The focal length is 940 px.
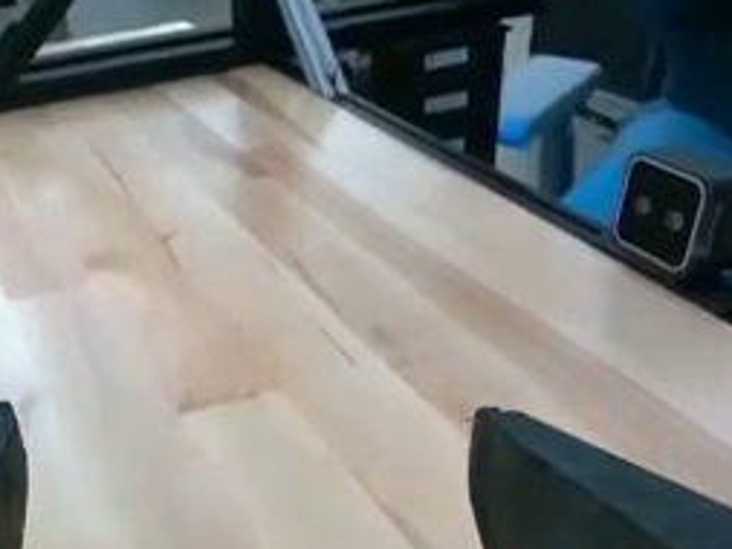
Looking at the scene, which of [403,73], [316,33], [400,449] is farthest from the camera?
[403,73]

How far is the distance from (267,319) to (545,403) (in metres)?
0.126

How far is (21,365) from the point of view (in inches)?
15.35

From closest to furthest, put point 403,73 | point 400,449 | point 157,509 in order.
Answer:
point 157,509
point 400,449
point 403,73

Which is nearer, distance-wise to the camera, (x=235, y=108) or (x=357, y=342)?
(x=357, y=342)

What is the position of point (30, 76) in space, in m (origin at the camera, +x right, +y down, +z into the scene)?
(-0.264, -0.157, 0.705)

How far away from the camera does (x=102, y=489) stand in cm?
32.4

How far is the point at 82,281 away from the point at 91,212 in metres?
0.087

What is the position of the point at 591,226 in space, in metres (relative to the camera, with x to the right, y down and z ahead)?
(0.109, -0.024, 0.504)

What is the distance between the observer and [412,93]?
0.872 metres

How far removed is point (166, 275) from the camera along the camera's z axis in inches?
18.29

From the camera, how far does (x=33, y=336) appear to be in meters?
0.411

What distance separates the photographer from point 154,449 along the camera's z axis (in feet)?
1.130

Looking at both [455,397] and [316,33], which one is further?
[316,33]

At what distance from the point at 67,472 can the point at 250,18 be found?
20.51 inches

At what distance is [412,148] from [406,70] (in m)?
0.264

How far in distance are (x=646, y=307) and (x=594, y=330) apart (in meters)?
0.032

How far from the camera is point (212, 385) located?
15.04 inches

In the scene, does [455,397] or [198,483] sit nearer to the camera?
[198,483]

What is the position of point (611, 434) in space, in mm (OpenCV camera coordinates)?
(86, 58, 362)

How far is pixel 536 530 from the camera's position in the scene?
0.095m

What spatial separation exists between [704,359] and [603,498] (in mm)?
340

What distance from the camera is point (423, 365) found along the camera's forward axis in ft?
1.311
